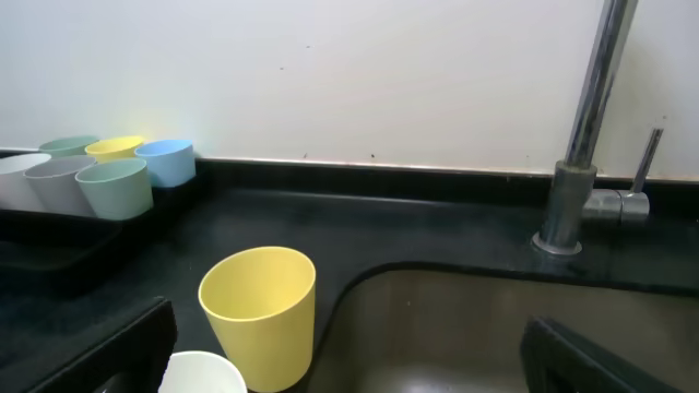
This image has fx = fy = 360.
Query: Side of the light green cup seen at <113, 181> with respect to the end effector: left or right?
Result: left
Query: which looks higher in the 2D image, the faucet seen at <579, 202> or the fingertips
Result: the faucet seen at <579, 202>
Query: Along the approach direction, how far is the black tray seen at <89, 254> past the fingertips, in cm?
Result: 20.9 cm
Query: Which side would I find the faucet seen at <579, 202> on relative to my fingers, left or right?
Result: right
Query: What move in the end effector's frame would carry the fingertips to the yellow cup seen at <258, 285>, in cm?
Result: left by 7.2 cm / down by 11.3 cm / forward by 14.2 cm
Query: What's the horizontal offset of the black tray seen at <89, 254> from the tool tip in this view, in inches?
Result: left by 10.3 in
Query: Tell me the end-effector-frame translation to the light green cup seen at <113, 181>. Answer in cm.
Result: left by 27.1 cm / down by 9.6 cm / forward by 28.8 cm
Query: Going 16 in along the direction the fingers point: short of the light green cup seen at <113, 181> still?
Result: nope
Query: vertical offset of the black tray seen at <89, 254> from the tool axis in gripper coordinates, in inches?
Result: down by 5.4 in
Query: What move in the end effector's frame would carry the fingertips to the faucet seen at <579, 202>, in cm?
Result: right by 22.5 cm / down by 9.3 cm / forward by 24.4 cm
